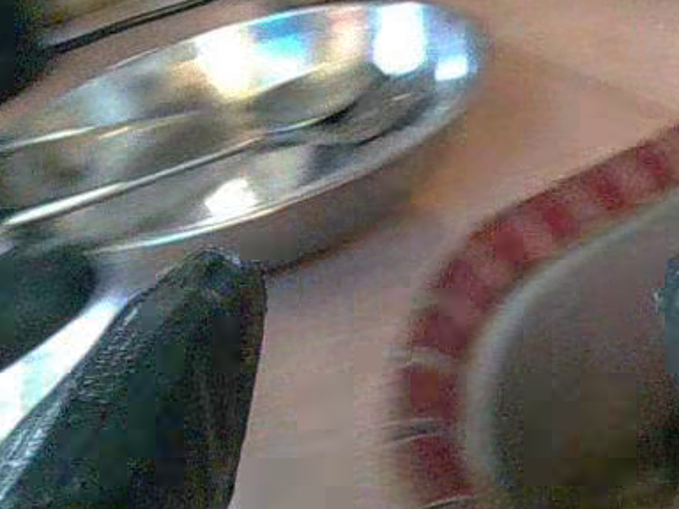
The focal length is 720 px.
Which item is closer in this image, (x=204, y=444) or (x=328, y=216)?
(x=204, y=444)

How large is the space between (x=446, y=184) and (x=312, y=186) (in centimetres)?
5.7

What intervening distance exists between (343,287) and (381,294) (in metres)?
0.012

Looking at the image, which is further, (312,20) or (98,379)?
(312,20)

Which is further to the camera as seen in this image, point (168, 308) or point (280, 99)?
point (280, 99)

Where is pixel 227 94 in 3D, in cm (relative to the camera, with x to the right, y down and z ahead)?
(-4.8, -6.9, 31.2)

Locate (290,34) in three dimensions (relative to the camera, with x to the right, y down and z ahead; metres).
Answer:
(-0.021, -0.095, 0.308)

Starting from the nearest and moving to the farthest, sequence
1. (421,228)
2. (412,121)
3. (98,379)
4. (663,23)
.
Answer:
(98,379), (421,228), (412,121), (663,23)

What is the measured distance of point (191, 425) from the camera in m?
0.073

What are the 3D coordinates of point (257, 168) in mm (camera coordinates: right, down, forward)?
(-30, -32, 265)

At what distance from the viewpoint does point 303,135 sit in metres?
0.275

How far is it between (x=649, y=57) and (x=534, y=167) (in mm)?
84

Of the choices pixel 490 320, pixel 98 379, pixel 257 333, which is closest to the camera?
pixel 98 379

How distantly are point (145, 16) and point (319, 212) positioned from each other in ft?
1.227

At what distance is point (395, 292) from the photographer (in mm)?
191

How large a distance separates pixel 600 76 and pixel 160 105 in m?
0.180

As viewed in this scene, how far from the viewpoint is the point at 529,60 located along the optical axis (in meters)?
0.284

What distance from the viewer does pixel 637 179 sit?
20.9cm

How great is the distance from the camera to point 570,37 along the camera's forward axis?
0.959ft

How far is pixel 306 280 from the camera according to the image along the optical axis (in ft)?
0.673

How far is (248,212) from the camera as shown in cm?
18.3

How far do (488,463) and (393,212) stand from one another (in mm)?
91

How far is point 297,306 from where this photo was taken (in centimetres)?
19.7
